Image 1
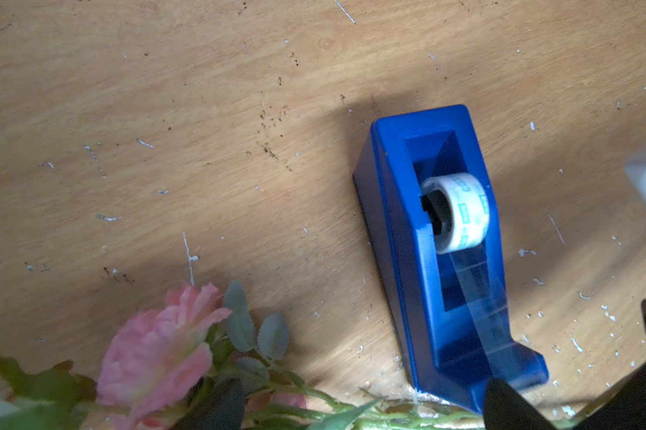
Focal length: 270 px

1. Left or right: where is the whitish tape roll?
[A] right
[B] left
[A] right
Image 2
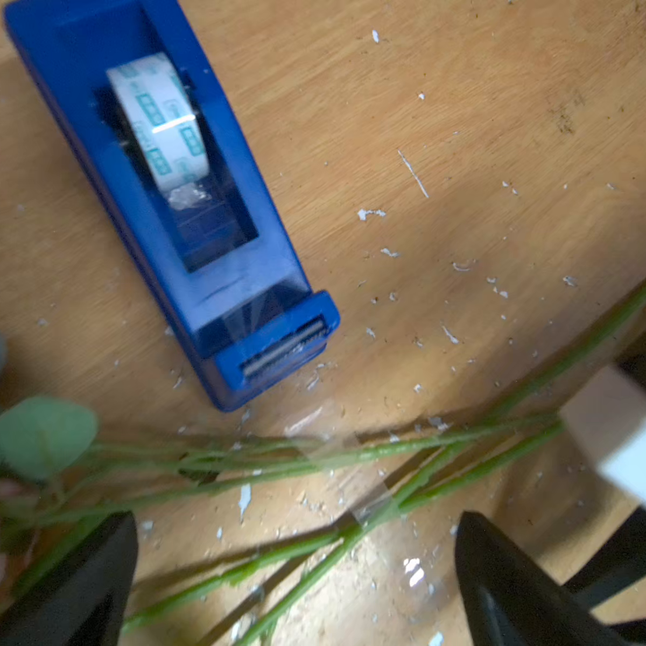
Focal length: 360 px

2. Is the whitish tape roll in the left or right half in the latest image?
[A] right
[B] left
[B] left
